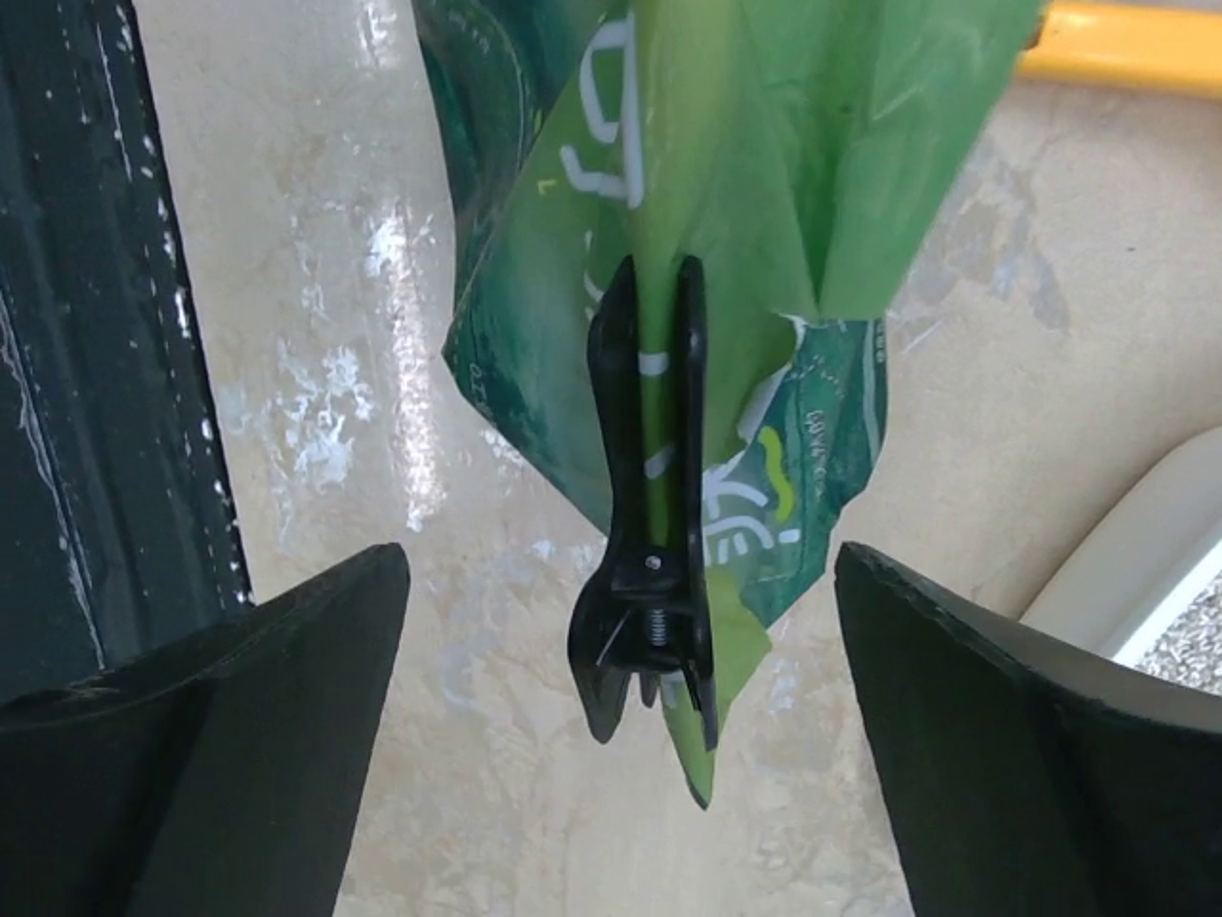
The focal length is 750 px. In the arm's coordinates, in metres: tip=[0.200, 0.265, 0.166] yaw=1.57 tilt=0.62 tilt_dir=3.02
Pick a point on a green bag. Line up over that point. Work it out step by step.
Green bag: at (652, 125)
Going straight down, the gripper lands at: (619, 560)
Gap right in the image ≈ 0.002 m
Gap up in the image ≈ 0.074 m
Image right, in the arm's axes = (cos(yaw), sin(yaw)) = (cos(1.57), sin(1.57)) = (0.001, 1.000)
Image up, in the arm's axes = (-sin(yaw), cos(yaw)) = (-1.000, 0.001)
Move = gap right * image right + gap up * image up = 0.002 * (0.001, 1.000) + 0.074 * (-1.000, 0.001) = (-0.074, 0.002) m
New position = tip + move = (0.200, 0.265) + (-0.074, 0.002) = (0.126, 0.267) m
Length of the move = sqrt((-0.074)^2 + 0.002^2) = 0.074 m
Lined up already (within 0.02 m)? 0.074 >= 0.02, so no
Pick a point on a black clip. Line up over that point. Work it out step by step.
Black clip: at (642, 625)
Going straight down, the gripper lands at: (619, 560)
Gap right in the image ≈ 0.001 m
Gap up in the image ≈ 0.000 m
Image right, in the arm's axes = (cos(yaw), sin(yaw)) = (cos(1.57), sin(1.57)) = (0.001, 1.000)
Image up, in the arm's axes = (-sin(yaw), cos(yaw)) = (-1.000, 0.001)
Move = gap right * image right + gap up * image up = 0.001 * (0.001, 1.000) + 0.000 * (-1.000, 0.001) = (0.000, 0.001) m
New position = tip + move = (0.200, 0.265) + (0.000, 0.001) = (0.200, 0.266) m
Length of the move = sqrt(0.000^2 + 0.001^2) = 0.001 m
Lined up already (within 0.02 m)? 0.001 < 0.02, so yes
